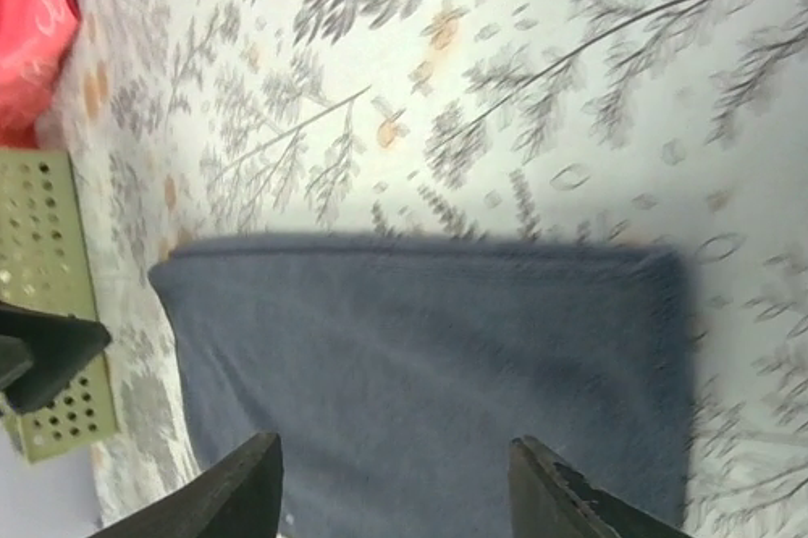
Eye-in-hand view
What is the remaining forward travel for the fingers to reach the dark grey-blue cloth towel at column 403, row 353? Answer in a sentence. Along the tool axis, the dark grey-blue cloth towel at column 403, row 353 sits beyond the tool tip by 0.084 meters.
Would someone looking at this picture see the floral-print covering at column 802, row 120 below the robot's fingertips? No.
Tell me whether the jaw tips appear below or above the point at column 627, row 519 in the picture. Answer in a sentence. The jaw tips appear above the point at column 627, row 519 in the picture.
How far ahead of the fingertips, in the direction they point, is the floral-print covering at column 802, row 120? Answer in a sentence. The fingertips would draw even with the floral-print covering at column 802, row 120 after a forward move of 0.041 meters.
